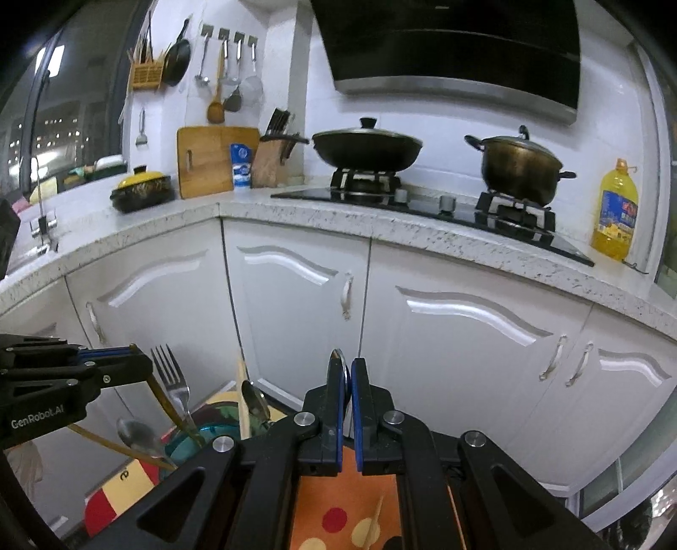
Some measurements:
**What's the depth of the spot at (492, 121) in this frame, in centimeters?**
roughly 64.4 cm

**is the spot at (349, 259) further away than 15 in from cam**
yes

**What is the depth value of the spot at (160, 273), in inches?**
roughly 21.2 in

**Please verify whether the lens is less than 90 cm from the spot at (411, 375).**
yes

